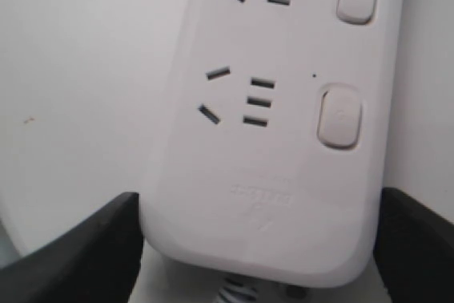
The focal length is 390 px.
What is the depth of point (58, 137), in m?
0.148
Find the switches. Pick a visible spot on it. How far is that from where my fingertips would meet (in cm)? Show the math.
Where the fingertips would meet: at (260, 234), depth: about 12.0 cm
Switches: at (340, 115), depth: about 11.6 cm
Forward = object depth - fingertip depth = 11.6 - 12.0 = -0.4 cm
Right of the fingertips: about 2.4 cm
Down from the fingertips: about -3.6 cm
Total distance = sqrt(forward^2 + right^2 + down^2) = sqrt((-0.4)^2 + 2.4^2 + (-3.6)^2) = 4.3 cm
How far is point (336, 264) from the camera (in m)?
0.106
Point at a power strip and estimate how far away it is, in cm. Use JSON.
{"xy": [272, 156], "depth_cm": 11.2}
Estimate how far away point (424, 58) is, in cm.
16.0
